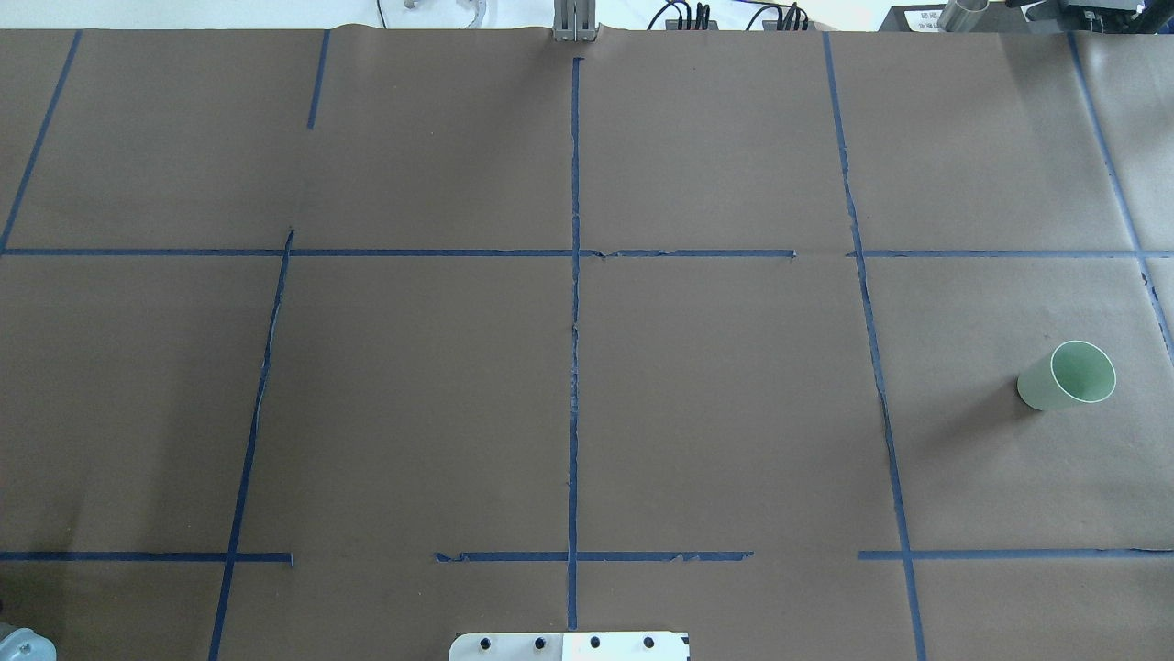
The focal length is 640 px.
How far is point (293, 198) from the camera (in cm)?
92.7
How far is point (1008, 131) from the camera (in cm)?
97.8
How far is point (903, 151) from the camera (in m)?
0.960
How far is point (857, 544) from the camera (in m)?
0.763
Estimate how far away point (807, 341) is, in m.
0.854
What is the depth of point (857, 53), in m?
1.026
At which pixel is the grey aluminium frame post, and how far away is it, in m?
(573, 20), 0.994 m
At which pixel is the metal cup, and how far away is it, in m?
(958, 16), 1.074 m
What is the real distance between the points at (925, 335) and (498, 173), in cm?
63.5
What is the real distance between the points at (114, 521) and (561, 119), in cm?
78.8
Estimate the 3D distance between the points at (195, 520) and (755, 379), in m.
0.706
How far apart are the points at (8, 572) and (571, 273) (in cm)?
75.2
